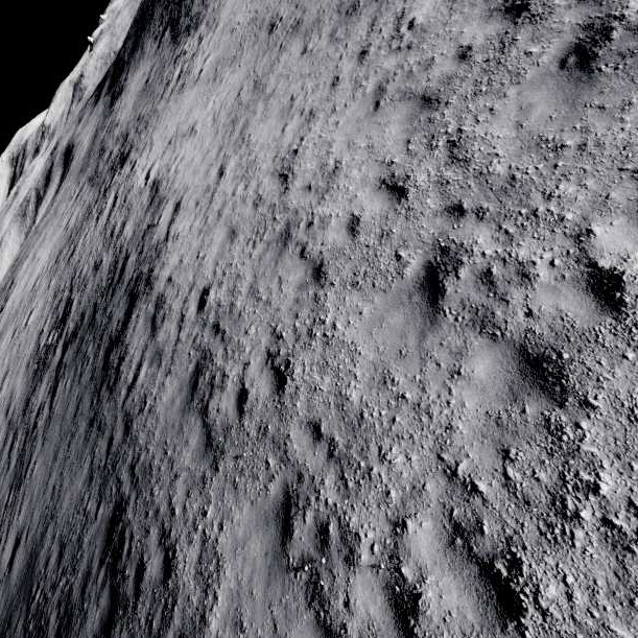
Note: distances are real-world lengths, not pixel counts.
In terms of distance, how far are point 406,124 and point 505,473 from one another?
6.56 meters

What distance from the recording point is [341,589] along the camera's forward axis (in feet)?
13.6

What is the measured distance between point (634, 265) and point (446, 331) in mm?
2046

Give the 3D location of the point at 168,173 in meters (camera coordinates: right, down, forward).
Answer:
(-7.54, -7.27, 16.57)

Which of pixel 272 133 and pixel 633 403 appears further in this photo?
pixel 272 133

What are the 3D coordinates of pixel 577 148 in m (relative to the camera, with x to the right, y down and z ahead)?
(3.48, -2.29, 4.54)

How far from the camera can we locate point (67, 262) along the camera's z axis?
23.7 m

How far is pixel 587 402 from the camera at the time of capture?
343 centimetres

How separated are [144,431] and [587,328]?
9287mm

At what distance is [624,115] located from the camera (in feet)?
14.3

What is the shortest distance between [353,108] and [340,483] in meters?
8.54

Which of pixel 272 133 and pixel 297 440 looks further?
pixel 272 133

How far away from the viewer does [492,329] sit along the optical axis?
4264mm

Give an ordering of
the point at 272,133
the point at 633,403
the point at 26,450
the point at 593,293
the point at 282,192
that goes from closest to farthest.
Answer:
the point at 633,403, the point at 593,293, the point at 282,192, the point at 272,133, the point at 26,450

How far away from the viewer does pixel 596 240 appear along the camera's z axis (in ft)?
13.0

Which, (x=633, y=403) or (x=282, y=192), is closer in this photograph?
(x=633, y=403)

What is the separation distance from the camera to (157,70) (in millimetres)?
31887

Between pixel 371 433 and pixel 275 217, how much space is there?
606cm

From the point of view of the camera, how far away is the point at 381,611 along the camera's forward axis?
3.79 metres

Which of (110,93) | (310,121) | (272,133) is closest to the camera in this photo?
(310,121)

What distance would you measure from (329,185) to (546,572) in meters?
7.35

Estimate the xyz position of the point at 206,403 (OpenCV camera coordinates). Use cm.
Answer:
(-249, 186, 732)

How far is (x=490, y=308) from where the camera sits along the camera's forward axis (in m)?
4.38
